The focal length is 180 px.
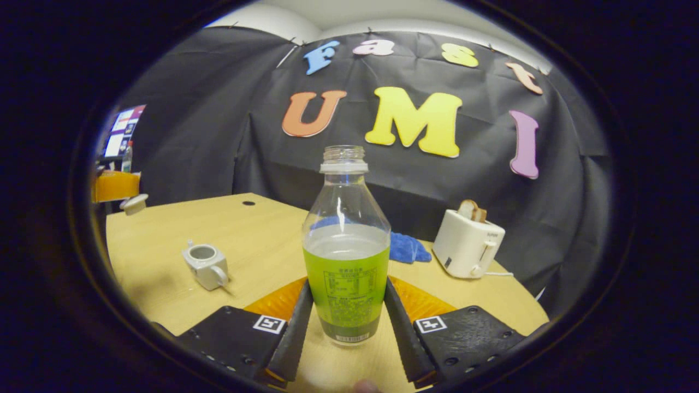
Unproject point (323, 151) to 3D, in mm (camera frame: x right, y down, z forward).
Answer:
(-108, -221, 664)

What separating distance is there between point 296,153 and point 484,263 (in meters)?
0.796

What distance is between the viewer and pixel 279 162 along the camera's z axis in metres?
0.739

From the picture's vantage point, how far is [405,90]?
54.6 cm

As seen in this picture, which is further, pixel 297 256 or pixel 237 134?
pixel 237 134

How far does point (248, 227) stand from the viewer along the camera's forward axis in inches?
17.12

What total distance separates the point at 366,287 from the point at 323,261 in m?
0.034

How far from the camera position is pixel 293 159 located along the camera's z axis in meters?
0.713

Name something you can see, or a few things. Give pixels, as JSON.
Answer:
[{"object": "table", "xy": [164, 228]}, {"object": "water bottle", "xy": [347, 256]}, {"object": "teapot lid", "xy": [133, 204]}]

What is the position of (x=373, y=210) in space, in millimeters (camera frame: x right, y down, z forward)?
(14, 7, 106)

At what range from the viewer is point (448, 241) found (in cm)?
42.2

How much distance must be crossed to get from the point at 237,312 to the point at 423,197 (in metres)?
0.579

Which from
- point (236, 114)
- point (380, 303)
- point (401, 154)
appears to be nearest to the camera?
point (380, 303)

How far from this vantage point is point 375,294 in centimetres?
10.3

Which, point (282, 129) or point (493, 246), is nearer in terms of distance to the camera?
point (493, 246)

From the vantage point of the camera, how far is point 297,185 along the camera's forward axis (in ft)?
2.332

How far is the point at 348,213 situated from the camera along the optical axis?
100 millimetres

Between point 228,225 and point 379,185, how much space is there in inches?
19.78
